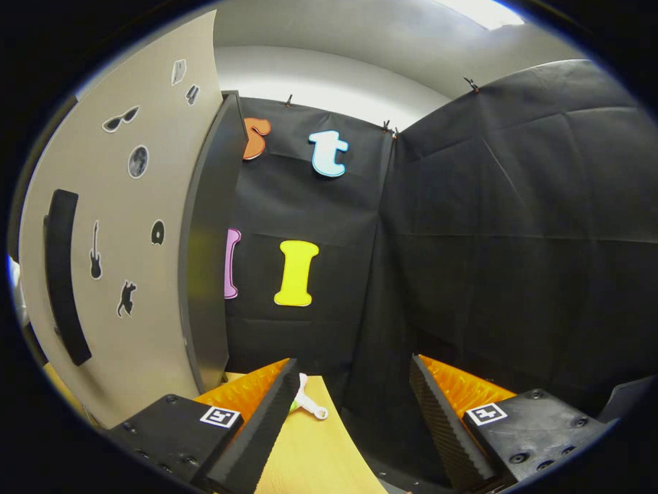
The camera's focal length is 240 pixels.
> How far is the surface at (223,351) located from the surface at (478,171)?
About 95.7 cm.
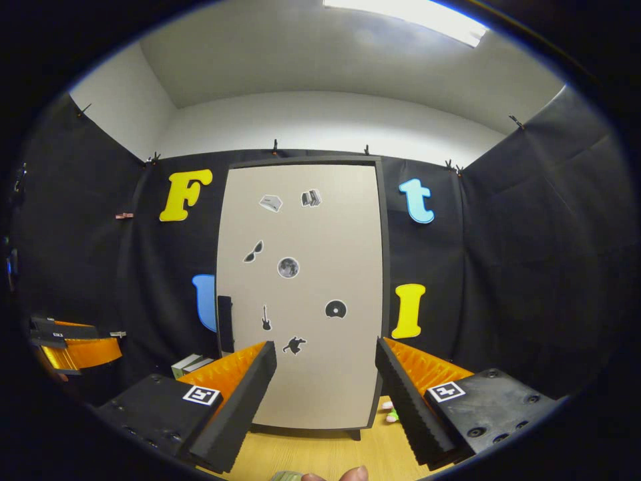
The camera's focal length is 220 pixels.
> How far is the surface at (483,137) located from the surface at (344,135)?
About 131.6 cm.
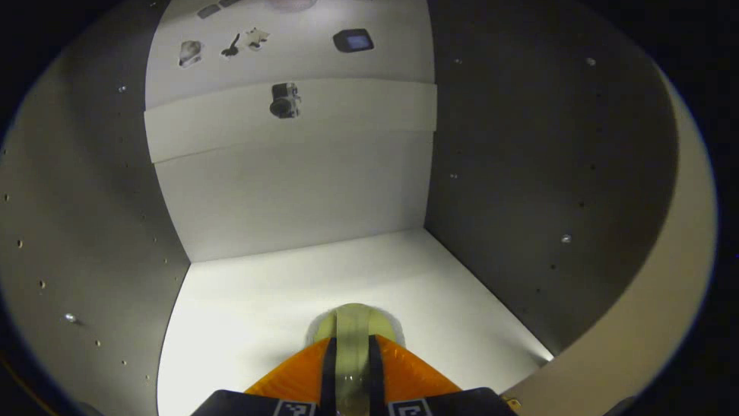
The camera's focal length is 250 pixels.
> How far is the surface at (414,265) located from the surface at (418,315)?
About 9.2 cm.
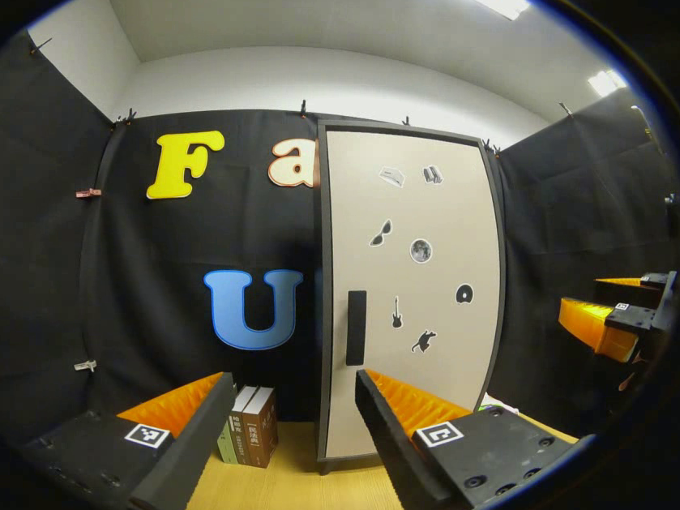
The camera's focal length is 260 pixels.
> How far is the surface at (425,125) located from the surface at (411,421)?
About 135.2 cm.
